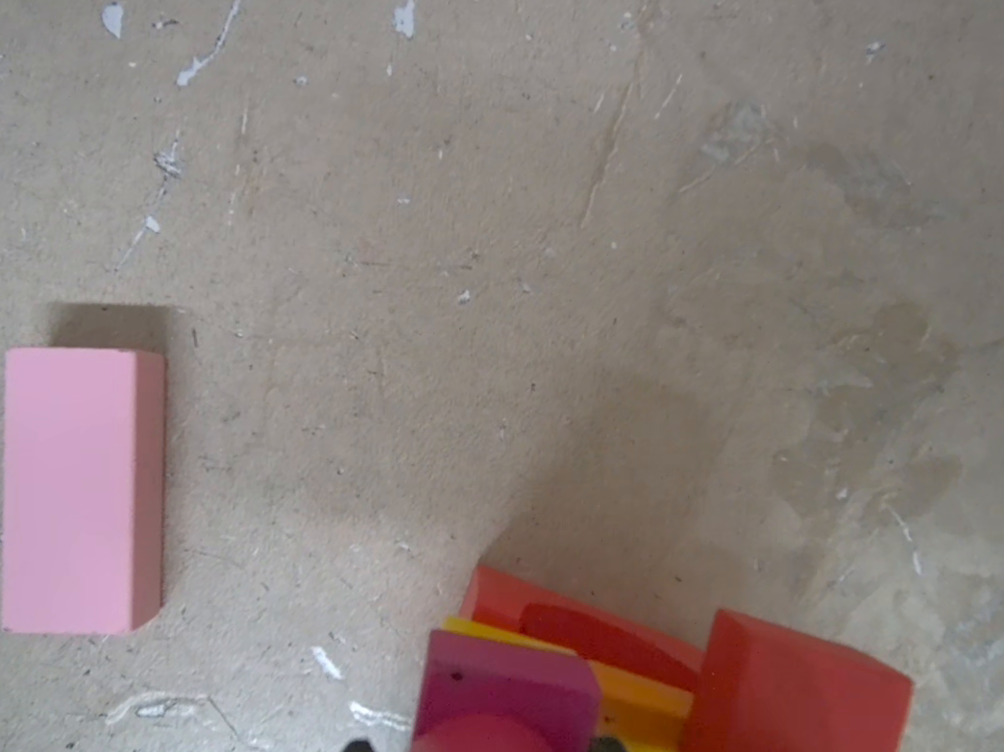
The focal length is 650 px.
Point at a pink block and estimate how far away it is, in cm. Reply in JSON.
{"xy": [86, 400], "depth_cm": 14.5}
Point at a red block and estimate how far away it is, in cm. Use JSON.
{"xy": [797, 705], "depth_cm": 10.7}
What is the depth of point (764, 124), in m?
0.17
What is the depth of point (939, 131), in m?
0.17
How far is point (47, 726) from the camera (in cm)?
16.0
